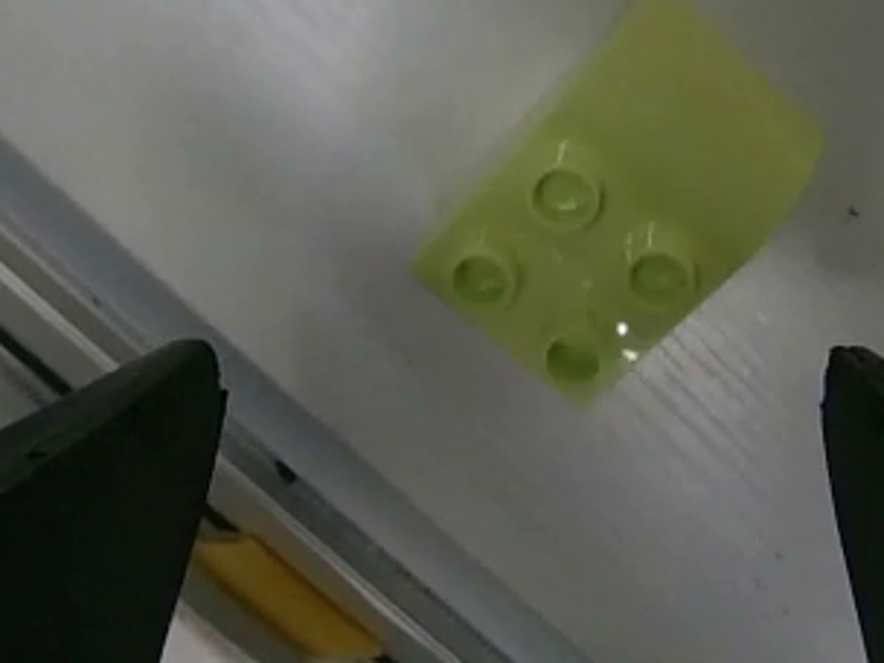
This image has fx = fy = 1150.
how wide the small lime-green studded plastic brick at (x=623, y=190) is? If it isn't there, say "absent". 0.031 m
